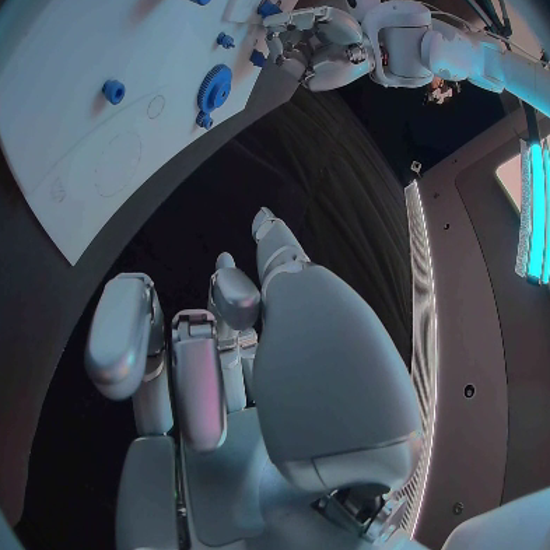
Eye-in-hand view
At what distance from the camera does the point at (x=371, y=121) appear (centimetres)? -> 237.8 cm
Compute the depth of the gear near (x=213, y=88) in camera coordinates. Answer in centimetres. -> 19.4 cm
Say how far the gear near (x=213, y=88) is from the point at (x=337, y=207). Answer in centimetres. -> 94.3 cm
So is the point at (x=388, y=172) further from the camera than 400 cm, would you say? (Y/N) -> N
